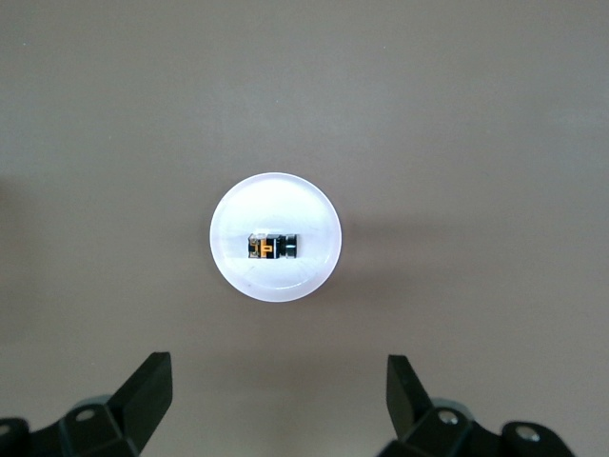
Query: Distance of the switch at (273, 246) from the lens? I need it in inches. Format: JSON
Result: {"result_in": 19.6}
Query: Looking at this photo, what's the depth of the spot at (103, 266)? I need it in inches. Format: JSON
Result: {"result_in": 21.3}
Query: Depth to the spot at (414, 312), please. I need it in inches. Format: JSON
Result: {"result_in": 21.4}
